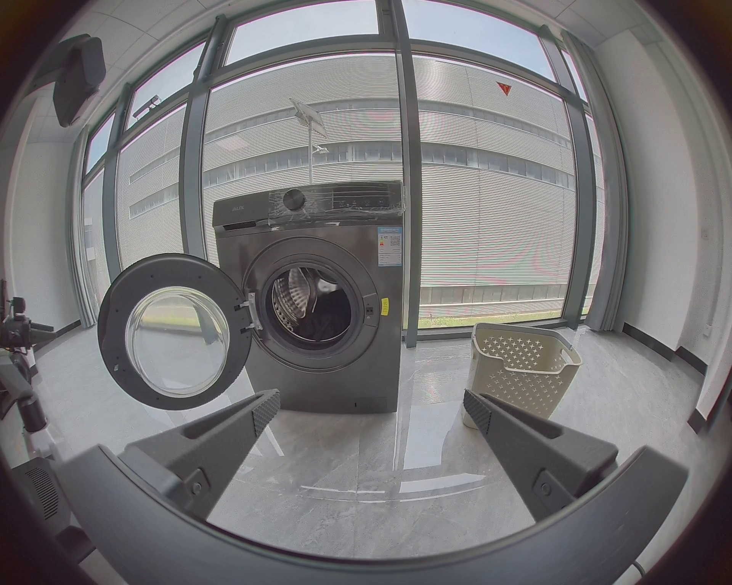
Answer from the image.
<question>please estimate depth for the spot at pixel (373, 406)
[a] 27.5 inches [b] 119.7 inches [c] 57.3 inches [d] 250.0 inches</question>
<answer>a</answer>
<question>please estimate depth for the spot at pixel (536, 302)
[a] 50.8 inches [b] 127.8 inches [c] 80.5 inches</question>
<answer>a</answer>
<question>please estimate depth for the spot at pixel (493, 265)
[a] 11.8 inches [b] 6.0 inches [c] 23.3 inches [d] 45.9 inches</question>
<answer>d</answer>
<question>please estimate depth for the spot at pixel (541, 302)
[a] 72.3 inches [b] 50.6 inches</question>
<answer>b</answer>
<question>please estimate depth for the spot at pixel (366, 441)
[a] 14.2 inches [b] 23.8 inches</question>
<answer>b</answer>
